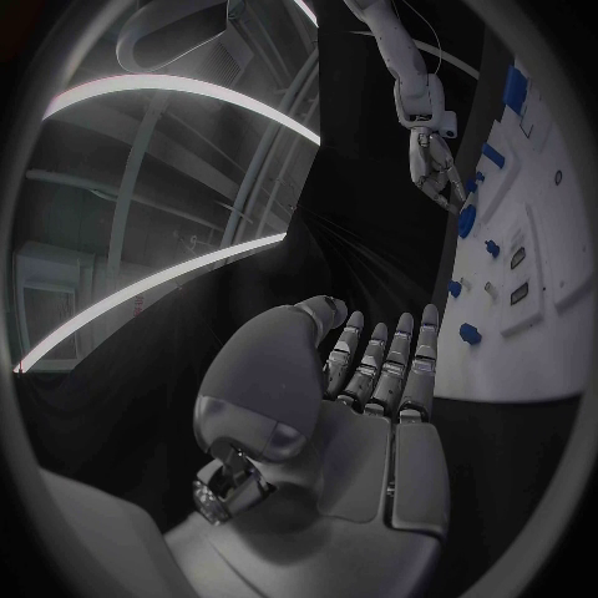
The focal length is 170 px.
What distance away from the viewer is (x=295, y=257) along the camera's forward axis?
144.6 centimetres

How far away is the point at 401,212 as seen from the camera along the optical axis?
1.15m

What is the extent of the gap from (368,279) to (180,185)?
2478 mm

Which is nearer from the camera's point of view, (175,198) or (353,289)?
(353,289)

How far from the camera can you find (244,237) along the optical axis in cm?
306.0

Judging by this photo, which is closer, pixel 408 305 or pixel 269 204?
pixel 408 305

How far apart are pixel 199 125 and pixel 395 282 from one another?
2.71 meters

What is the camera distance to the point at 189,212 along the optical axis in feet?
6.74

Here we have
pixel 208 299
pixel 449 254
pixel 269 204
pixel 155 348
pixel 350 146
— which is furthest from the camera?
pixel 269 204

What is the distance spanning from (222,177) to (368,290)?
239.1 cm

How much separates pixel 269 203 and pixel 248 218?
589 mm

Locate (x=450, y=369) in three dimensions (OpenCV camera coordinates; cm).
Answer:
(20.1, 7.5, 17.0)

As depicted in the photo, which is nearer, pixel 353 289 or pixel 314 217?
pixel 353 289

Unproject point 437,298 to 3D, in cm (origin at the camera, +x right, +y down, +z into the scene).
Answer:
(31.2, -0.2, 31.5)

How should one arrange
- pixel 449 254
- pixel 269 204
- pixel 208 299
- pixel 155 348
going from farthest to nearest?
pixel 269 204, pixel 208 299, pixel 155 348, pixel 449 254

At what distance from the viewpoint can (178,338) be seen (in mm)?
735

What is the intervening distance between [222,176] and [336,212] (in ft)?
6.03

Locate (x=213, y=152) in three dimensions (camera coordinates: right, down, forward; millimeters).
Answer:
(-1249, -1681, 1898)

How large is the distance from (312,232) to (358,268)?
0.53 meters

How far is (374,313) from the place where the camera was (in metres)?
1.09

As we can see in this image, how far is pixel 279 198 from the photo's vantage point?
11.129ft

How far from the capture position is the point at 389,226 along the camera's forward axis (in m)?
1.24

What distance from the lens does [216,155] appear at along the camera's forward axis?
1.95 meters
